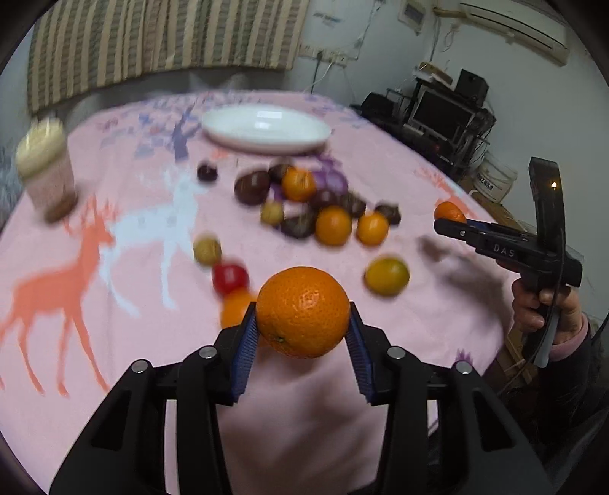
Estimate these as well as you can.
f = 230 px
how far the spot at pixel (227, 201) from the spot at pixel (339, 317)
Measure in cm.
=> 20.1 cm
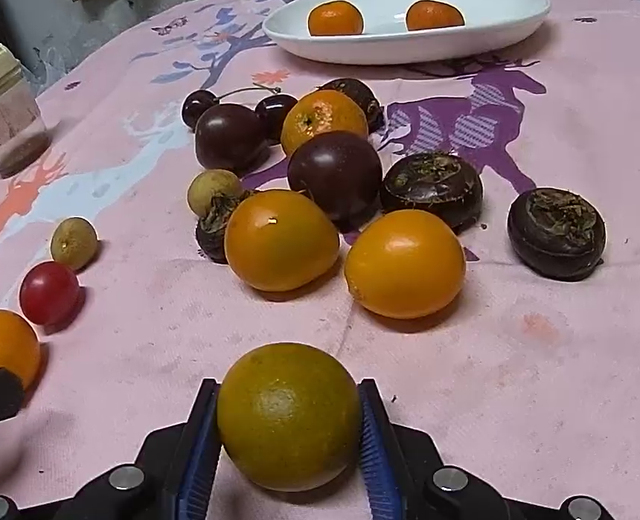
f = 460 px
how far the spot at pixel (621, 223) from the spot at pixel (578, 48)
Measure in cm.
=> 20.4 cm
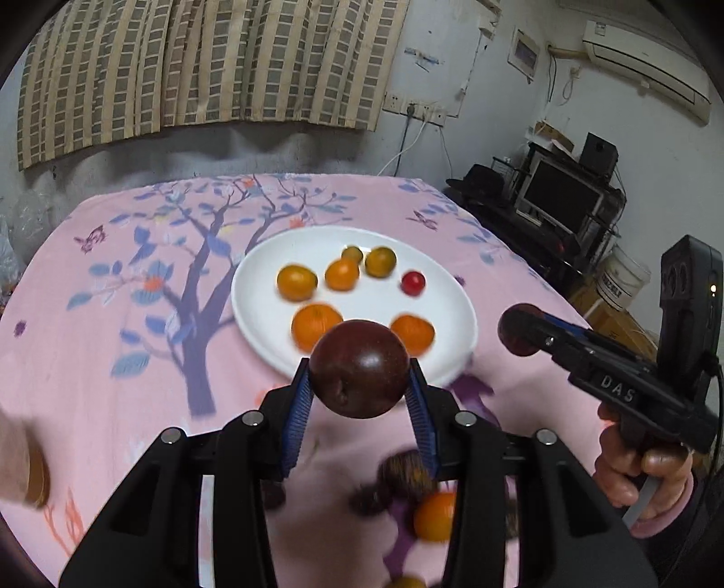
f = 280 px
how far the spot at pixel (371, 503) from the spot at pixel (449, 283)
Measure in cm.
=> 25.6 cm
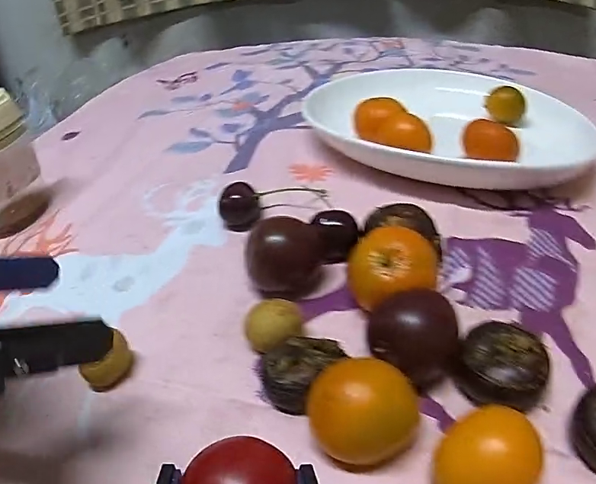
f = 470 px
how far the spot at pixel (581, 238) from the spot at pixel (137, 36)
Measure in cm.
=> 133.7 cm
